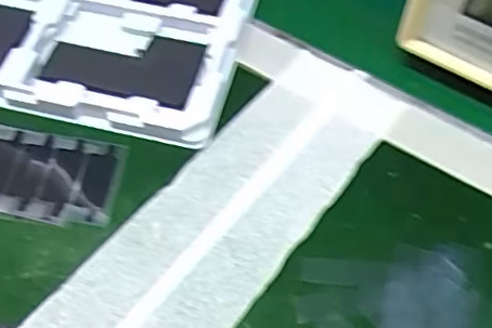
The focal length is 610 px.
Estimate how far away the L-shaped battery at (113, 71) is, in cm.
44.3
